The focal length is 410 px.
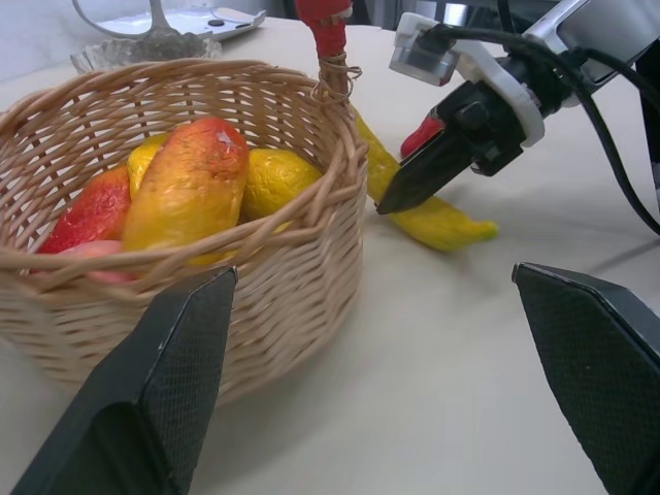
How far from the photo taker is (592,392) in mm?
72

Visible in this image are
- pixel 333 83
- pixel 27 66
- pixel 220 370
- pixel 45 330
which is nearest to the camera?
pixel 220 370

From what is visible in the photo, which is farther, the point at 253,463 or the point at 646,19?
the point at 646,19

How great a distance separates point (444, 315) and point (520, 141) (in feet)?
0.378

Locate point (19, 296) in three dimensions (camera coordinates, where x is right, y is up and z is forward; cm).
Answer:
(-9.5, -1.4, 12.3)

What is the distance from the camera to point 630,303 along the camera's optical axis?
0.069 meters

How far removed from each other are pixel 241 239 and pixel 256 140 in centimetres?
16.9

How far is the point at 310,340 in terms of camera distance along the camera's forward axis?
0.203 metres

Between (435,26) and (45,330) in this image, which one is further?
(435,26)

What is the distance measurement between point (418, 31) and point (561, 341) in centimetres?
20.5

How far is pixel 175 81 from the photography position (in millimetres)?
263

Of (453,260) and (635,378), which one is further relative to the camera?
(453,260)

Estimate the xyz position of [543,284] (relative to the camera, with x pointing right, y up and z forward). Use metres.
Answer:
(0.047, -0.008, 0.089)

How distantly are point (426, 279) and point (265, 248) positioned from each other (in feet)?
0.466

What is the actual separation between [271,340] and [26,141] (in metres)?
0.176

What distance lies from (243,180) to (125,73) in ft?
0.380

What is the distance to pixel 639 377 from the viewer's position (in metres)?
0.061

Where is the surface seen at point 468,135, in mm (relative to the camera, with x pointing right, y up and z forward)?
(85, 69, 245)

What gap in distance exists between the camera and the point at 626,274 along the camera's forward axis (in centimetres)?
26.3

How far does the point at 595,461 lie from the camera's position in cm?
7.1

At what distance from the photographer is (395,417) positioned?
19.1 cm

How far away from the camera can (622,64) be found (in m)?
0.232

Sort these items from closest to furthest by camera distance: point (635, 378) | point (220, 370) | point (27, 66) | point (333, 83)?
point (635, 378) → point (220, 370) → point (333, 83) → point (27, 66)
